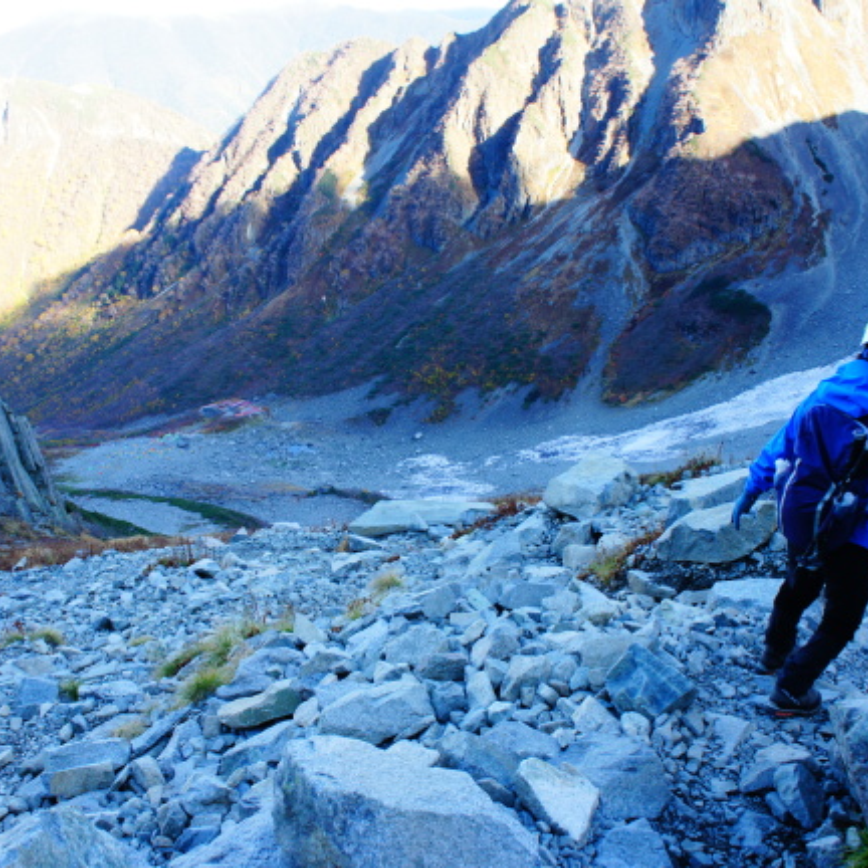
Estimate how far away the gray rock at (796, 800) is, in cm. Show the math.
Edges: (781, 764), (818, 826)
Physical size ~ 31.5 cm
Size in pixels = sqrt((818 - 781)**2 + (826 - 764)**2) = 72 px
Focal length ~ 680 px
Distance from the camera = focal length * physical size / size in pixels = 680 * 31.5 / 72 = 297.5 cm
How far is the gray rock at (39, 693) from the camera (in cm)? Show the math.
Edges: (16, 692), (58, 692)
Physical size ~ 37.2 cm
Size in pixels = 58 - 16 = 42 px
Distance from the camera = focal length * physical size / size in pixels = 680 * 37.2 / 42 = 602.3 cm
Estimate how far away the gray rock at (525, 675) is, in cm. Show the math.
Edges: (503, 678), (548, 678)
Physical size ~ 27.7 cm
Size in pixels = 548 - 503 = 45 px
Distance from the camera = focal length * physical size / size in pixels = 680 * 27.7 / 45 = 418.6 cm
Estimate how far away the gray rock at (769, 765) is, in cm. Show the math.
Edges: (739, 790), (805, 748)
Physical size ~ 37.3 cm
Size in pixels = sqrt((805 - 739)**2 + (790 - 748)**2) = 78 px
Distance from the camera = focal length * physical size / size in pixels = 680 * 37.3 / 78 = 325.2 cm
